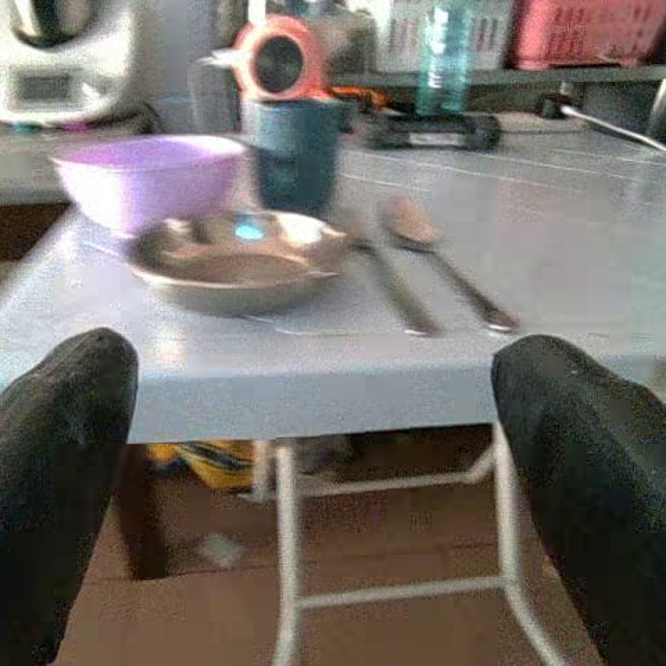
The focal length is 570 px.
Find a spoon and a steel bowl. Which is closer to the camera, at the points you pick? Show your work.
Spoon: pixel (407, 221), depth ≈ 43.5 cm
Steel bowl: pixel (235, 262), depth ≈ 38.3 cm
Compare the depths: 38.3 < 43.5
Closer to the camera: steel bowl
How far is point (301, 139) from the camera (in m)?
0.427
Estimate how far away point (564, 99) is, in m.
0.862
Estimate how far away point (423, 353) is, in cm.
27.9
